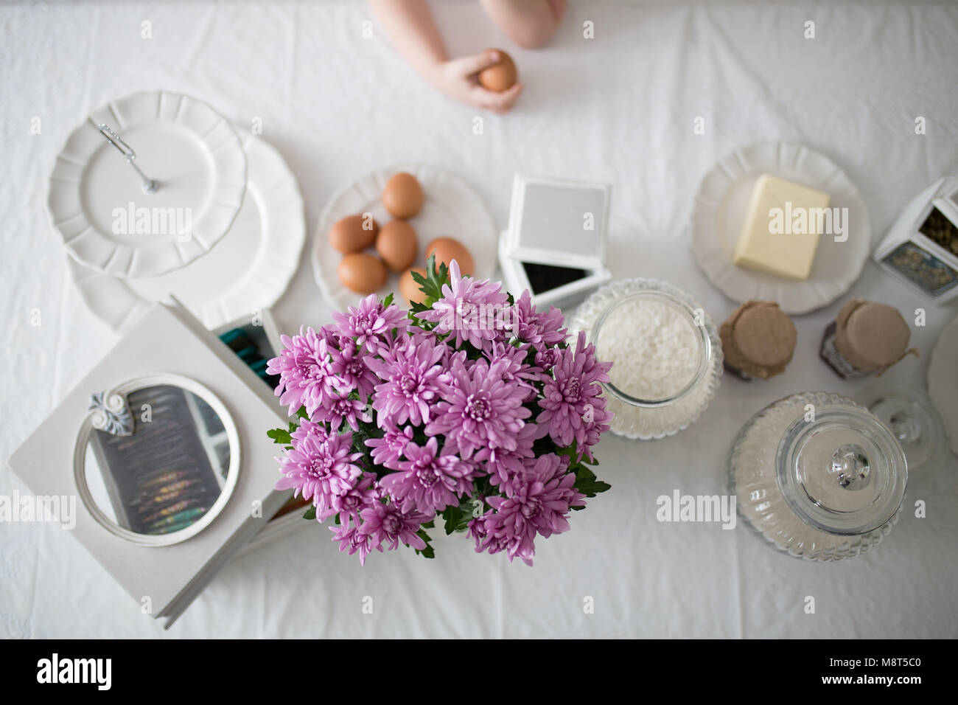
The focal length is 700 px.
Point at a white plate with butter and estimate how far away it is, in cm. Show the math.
Pixel: (733, 215)
Opposite edges: (698, 192), (863, 263)
Span in the image = √((863 - 698)² + (263 - 192)²) = 180 px
True span ≈ 19.9 cm
Depth = focal length · true span / span in the image = 700 · 19.9 / 180 = 77.4 cm
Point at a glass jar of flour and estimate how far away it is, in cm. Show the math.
Pixel: (819, 476)
Opposite edges: (735, 441), (900, 510)
Span in the image = √((900 - 735)² + (510 - 441)²) = 179 px
True span ≈ 15.6 cm
Depth = focal length · true span / span in the image = 700 · 15.6 / 179 = 61.0 cm
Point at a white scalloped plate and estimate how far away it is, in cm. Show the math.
Pixel: (226, 264)
Opposite edges: (107, 323), (301, 206)
Span in the image = √((301 - 107)² + (323 - 206)²) = 227 px
True span ≈ 25.5 cm
Depth = focal length · true span / span in the image = 700 · 25.5 / 227 = 78.6 cm
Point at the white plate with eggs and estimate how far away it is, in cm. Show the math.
Pixel: (427, 223)
Opposite edges: (312, 254), (484, 206)
Span in the image = √((484 - 312)² + (254 - 206)²) = 179 px
True span ≈ 20.2 cm
Depth = focal length · true span / span in the image = 700 · 20.2 / 179 = 79.0 cm
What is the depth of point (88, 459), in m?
0.63
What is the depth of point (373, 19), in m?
0.85
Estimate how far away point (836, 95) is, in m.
0.83
